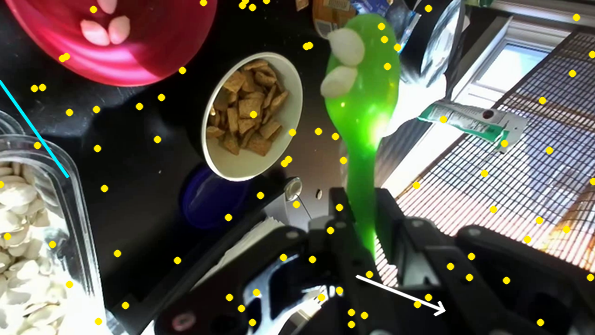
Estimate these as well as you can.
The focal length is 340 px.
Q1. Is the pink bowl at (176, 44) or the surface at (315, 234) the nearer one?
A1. the surface at (315, 234)

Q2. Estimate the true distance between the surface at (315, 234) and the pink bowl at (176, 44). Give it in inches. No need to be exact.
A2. 8 inches

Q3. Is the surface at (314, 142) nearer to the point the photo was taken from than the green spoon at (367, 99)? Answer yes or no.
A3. no

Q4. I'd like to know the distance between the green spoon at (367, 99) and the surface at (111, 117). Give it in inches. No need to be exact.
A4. 8 inches

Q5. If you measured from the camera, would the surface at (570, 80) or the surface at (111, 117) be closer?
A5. the surface at (111, 117)

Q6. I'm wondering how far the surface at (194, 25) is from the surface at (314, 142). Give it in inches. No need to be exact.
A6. 11 inches

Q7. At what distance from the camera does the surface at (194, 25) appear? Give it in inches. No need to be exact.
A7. 10 inches

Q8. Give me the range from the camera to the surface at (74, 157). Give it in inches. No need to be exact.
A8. 10 inches

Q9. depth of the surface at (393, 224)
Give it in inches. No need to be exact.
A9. 5 inches

